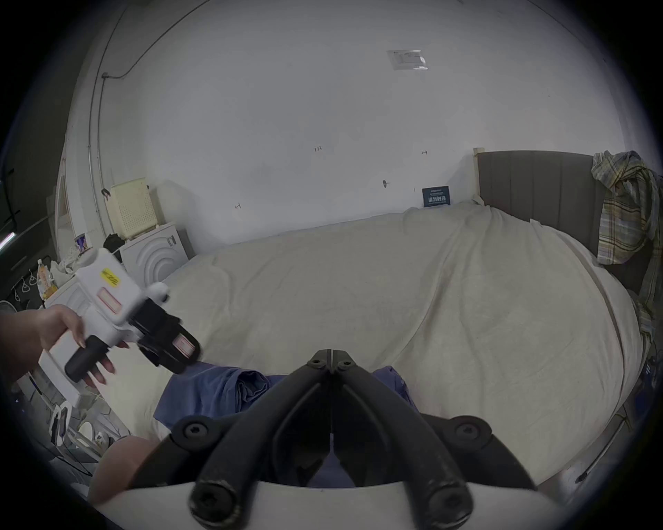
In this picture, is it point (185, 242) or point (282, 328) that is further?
point (185, 242)

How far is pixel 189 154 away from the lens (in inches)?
43.06

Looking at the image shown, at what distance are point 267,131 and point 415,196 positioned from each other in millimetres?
990

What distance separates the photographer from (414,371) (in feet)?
0.776

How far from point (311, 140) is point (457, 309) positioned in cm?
112.0

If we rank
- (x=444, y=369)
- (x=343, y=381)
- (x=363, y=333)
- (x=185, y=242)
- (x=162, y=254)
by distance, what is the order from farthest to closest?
(x=185, y=242), (x=162, y=254), (x=363, y=333), (x=444, y=369), (x=343, y=381)

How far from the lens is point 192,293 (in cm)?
63.6

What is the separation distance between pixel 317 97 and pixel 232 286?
1.113m

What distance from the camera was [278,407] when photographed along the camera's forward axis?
57 millimetres

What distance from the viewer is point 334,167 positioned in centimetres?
105.8

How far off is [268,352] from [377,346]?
0.648 feet

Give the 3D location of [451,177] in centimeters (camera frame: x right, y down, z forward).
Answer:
(72.5, -53.1, 96.4)

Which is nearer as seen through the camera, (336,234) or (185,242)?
(336,234)

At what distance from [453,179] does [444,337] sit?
1.098 meters

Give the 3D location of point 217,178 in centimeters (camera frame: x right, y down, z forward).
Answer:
(-81.4, -62.3, 116.4)

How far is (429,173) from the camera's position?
38.72 inches

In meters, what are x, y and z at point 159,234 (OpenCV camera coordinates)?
(-1.273, -0.225, 1.070)

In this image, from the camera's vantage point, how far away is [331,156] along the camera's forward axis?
1030 mm

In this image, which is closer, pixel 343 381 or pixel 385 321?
pixel 343 381

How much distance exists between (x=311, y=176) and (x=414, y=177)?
0.614 metres

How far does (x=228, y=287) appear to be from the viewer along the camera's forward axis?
2.012ft

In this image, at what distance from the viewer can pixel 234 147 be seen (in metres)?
1.056

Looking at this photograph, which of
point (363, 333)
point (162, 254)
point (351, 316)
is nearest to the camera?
point (363, 333)
